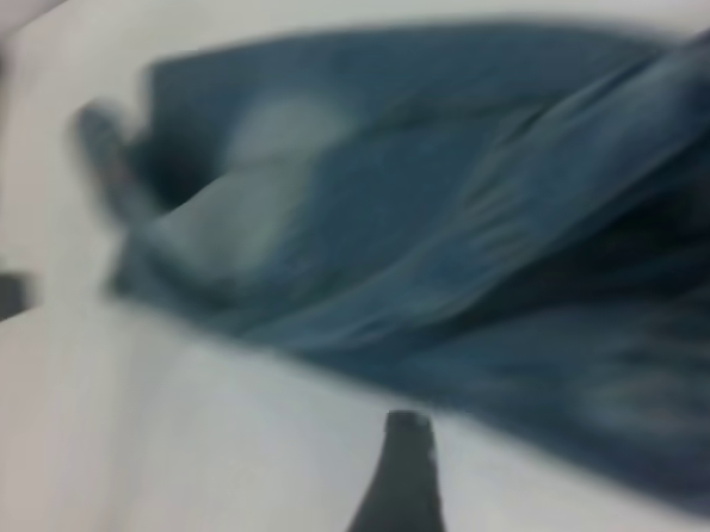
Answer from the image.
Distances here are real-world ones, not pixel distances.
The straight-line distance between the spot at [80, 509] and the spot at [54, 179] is 299 millimeters.
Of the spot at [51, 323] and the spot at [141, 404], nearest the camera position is the spot at [141, 404].
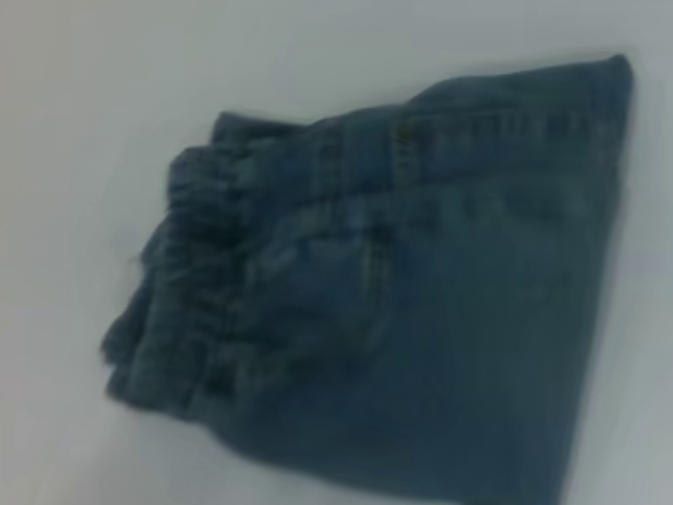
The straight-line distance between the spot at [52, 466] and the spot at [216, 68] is 253 millimeters.
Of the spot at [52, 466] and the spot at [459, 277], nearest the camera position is the spot at [459, 277].
